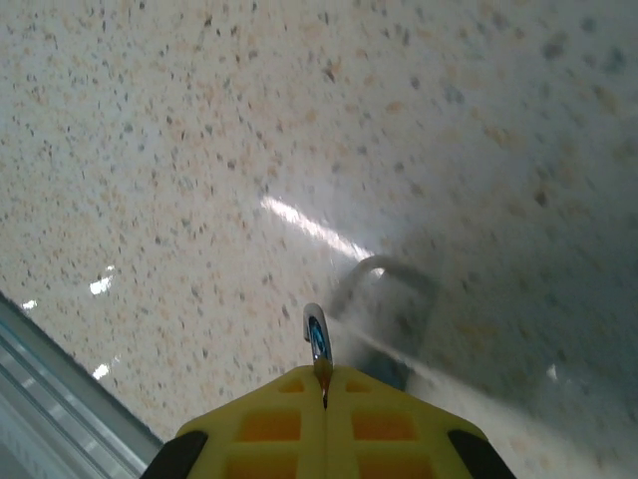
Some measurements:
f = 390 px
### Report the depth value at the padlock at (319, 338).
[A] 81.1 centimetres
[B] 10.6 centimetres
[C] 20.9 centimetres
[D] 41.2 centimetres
B

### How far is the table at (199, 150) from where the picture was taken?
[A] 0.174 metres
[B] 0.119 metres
B

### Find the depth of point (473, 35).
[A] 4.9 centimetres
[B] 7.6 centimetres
B

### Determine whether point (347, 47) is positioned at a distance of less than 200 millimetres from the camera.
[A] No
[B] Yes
B

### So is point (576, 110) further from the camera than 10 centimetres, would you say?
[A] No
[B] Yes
A

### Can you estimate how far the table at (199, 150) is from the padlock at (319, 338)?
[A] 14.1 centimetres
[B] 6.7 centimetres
B

